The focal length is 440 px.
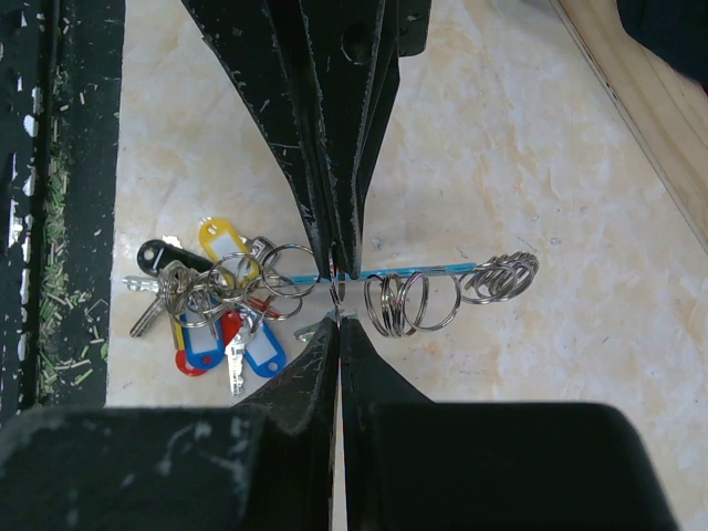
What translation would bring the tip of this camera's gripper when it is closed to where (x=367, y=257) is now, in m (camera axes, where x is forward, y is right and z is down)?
(0.146, 0.013, -0.028)

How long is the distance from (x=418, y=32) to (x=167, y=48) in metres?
0.193

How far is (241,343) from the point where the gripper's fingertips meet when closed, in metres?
0.141

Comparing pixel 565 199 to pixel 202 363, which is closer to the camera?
pixel 202 363

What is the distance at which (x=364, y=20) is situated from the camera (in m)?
0.095

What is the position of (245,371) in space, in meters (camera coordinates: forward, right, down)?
(0.272, -0.068, 0.064)

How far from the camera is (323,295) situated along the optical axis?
28.7 cm

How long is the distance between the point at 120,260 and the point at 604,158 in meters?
0.367

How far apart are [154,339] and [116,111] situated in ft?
0.477

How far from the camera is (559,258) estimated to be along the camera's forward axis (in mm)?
337

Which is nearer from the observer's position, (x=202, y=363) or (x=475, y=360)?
(x=202, y=363)

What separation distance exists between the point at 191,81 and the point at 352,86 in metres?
0.206

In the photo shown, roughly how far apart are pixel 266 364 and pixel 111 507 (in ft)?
0.823

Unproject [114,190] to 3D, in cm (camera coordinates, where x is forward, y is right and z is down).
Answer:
(27.0, -15.0, -4.9)

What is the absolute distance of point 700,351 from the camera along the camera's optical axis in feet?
1.222

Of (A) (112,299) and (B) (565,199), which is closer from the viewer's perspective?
(A) (112,299)

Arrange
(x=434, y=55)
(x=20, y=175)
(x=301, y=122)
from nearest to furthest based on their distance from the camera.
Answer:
(x=301, y=122) < (x=20, y=175) < (x=434, y=55)

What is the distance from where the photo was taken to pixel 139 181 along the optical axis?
0.260m

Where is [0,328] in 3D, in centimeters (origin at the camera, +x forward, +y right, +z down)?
(23.7, -19.5, 3.3)

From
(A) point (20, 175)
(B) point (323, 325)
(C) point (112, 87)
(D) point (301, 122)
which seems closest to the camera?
(D) point (301, 122)

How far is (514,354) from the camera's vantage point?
32.3cm

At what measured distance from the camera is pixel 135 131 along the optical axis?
26.0cm

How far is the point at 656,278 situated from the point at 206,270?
1.178 feet

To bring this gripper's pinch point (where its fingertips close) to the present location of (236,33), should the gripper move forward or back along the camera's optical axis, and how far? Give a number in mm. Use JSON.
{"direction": "back", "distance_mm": 53}

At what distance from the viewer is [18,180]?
24.2cm

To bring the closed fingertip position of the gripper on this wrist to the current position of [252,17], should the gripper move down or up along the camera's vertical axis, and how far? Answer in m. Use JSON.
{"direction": "up", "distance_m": 0.075}

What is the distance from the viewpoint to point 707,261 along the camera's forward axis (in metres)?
0.378
